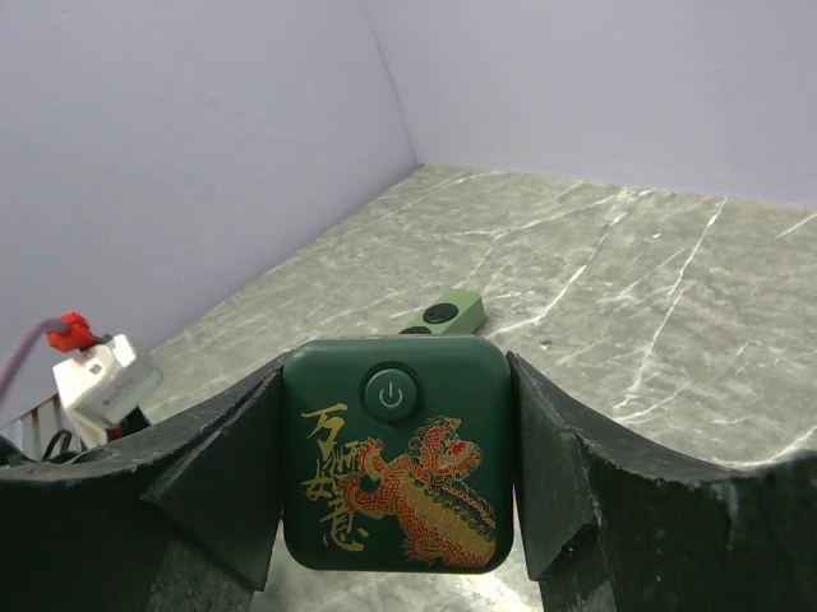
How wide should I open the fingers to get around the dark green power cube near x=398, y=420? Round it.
Roughly 0.05 m.
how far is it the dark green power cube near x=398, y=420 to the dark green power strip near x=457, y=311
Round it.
Roughly 0.39 m.
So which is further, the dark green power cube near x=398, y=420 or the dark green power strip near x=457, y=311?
The dark green power strip.
